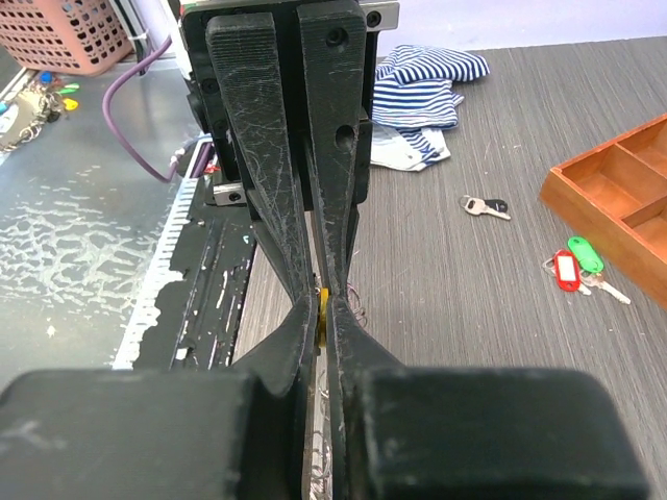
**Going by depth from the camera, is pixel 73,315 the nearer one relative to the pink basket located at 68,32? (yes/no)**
yes

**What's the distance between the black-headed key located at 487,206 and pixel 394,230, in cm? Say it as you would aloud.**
twelve centimetres

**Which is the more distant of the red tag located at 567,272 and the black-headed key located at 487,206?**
the black-headed key

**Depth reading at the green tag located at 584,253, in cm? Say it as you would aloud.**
forty-four centimetres

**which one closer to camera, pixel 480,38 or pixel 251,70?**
pixel 251,70

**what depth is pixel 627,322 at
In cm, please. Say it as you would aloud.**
forty centimetres

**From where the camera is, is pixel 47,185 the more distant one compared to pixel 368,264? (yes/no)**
yes

